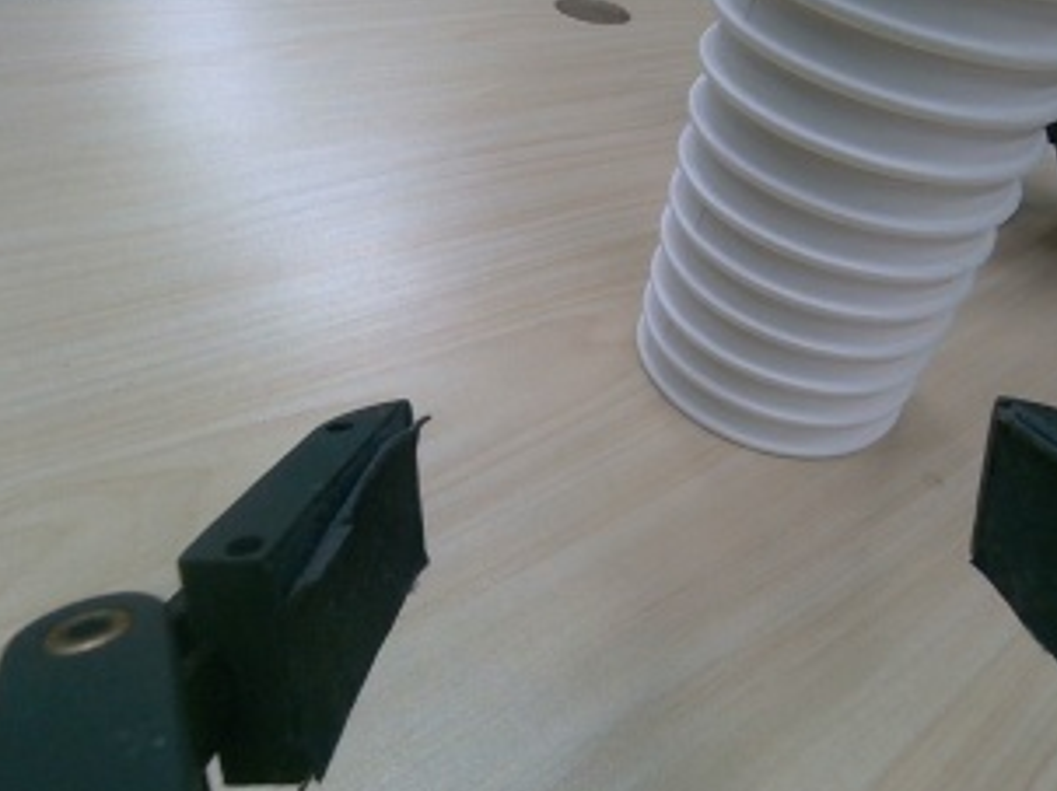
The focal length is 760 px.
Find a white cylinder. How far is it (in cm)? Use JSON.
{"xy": [883, 89], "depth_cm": 15.4}
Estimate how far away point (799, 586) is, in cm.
19.0
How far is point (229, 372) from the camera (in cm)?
20.8
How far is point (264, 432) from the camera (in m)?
0.20
